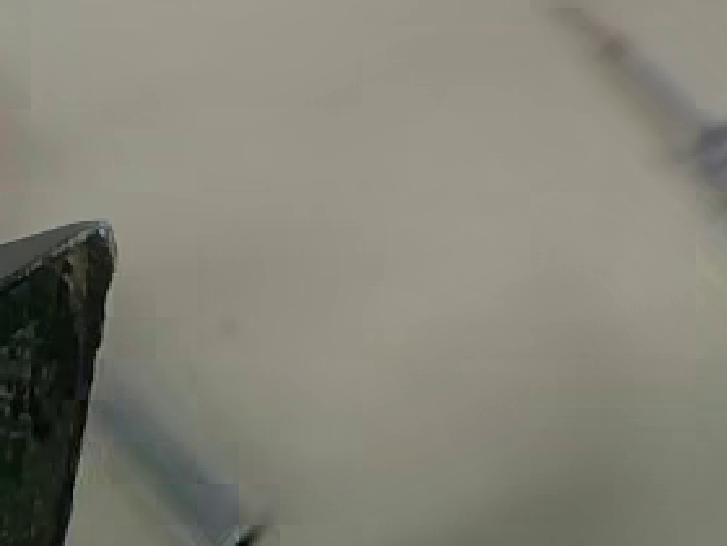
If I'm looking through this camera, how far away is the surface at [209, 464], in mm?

~157mm

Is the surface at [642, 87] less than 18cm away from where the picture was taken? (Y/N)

N

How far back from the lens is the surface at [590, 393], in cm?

~16.8cm

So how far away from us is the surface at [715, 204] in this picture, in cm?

~20.6cm

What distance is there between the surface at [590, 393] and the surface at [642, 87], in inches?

~3.6in

